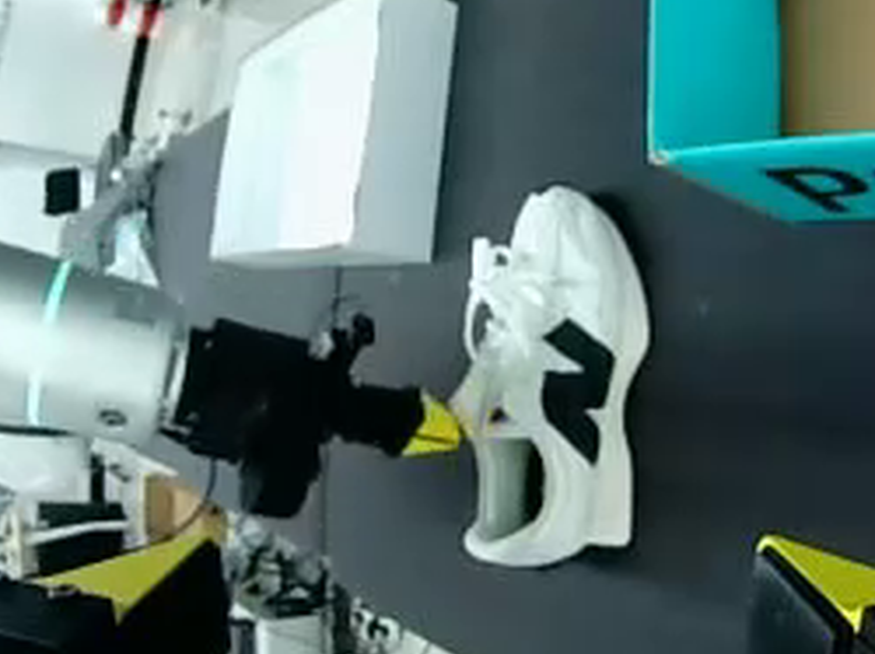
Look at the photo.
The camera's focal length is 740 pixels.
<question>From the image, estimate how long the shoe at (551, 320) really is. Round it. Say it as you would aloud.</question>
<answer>eleven inches</answer>
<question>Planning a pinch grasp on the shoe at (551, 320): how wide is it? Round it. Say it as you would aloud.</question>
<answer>five inches</answer>
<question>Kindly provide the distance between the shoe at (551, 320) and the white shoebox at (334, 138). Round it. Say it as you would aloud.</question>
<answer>twenty inches</answer>
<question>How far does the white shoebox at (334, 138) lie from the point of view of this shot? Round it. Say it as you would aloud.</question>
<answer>thirty-six inches</answer>
